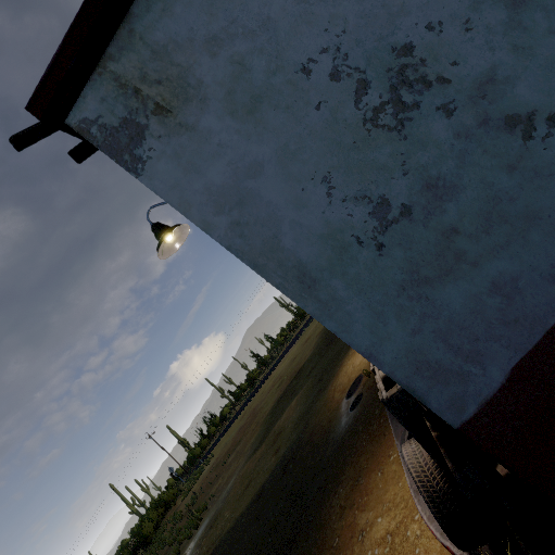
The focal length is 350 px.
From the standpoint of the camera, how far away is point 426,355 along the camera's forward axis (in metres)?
2.03

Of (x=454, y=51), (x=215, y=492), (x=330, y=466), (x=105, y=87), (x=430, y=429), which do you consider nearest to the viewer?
(x=454, y=51)

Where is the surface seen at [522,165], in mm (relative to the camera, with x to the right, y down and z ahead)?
(1265, -588, 1881)

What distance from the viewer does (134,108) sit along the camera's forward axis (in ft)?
7.28

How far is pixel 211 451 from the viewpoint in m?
37.5

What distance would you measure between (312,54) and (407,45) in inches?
20.6

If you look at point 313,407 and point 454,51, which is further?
point 313,407

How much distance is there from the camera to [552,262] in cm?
189

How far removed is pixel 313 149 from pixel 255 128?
38 centimetres

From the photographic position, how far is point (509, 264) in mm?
1927

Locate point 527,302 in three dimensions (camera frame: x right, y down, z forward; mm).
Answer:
(1289, 121, 1927)

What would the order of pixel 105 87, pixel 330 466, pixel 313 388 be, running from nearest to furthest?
pixel 105 87 → pixel 330 466 → pixel 313 388

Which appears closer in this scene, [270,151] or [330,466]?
[270,151]

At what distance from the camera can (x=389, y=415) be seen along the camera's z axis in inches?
201

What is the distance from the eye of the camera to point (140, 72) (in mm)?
2195

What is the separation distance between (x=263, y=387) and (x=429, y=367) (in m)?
33.0

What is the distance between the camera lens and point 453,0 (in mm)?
1872

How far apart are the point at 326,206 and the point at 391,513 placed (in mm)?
3318

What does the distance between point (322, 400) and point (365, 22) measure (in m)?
9.75

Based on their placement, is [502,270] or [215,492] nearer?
[502,270]

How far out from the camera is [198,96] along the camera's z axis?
214 centimetres

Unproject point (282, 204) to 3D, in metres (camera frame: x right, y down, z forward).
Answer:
(0.03, -0.45, 2.10)

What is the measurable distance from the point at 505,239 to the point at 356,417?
17.5ft
